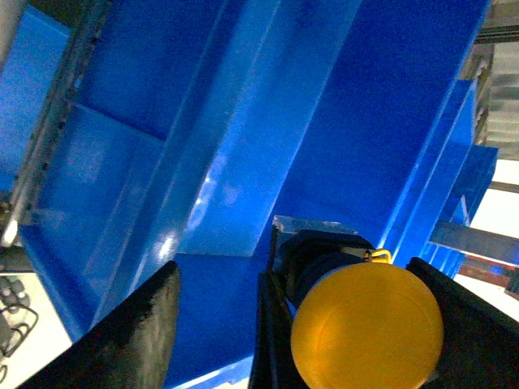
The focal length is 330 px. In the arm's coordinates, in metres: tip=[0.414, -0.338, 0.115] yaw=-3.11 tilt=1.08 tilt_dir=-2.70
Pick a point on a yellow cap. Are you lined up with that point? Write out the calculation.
Yellow cap: at (368, 327)
Spot straight below the gripper: (153, 238)
Offset right in the image ≈ -0.017 m (as if seen from straight overhead; perspective puts the point's pixel right of the landing spot)
Offset up in the image ≈ -0.003 m
Image right, in the arm's axes = (cos(yaw), sin(yaw)) = (cos(-3.11), sin(-3.11)) = (-1.000, -0.032)
Image up, in the arm's axes = (-sin(yaw), cos(yaw)) = (0.032, -1.000)
Move = offset right · image right + offset up · image up = -0.017 · (-1.000, -0.032) + (-0.003) · (0.032, -1.000) = (0.017, 0.004) m
Goal = tip + move = (0.414, -0.338) + (0.017, 0.004) = (0.431, -0.334) m
Distance to move = √(0.017² + 0.004²) = 0.017 m
Lined up (within 0.02 m)? 0.017 < 0.02, so yes
